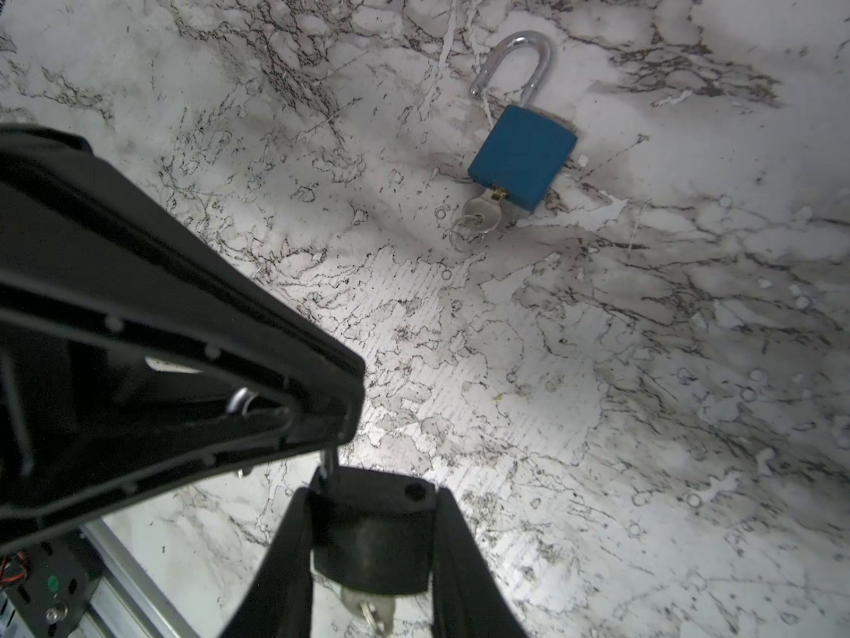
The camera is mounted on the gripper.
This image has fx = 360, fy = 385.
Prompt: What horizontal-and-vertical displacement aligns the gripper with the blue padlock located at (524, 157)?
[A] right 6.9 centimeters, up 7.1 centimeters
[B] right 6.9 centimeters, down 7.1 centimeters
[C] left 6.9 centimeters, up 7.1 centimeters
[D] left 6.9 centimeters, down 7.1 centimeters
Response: [A] right 6.9 centimeters, up 7.1 centimeters

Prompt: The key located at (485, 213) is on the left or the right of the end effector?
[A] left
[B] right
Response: [B] right

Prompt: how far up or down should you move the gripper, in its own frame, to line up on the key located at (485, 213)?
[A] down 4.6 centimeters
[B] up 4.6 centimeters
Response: [B] up 4.6 centimeters

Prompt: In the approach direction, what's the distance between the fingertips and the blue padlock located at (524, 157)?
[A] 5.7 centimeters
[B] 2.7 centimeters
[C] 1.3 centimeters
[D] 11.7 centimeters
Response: [D] 11.7 centimeters

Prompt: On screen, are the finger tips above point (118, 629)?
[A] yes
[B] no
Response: [A] yes

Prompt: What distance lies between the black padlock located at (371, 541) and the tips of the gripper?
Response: 1.2 centimeters

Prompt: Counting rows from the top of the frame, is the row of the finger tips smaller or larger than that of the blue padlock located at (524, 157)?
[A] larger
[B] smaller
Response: [A] larger

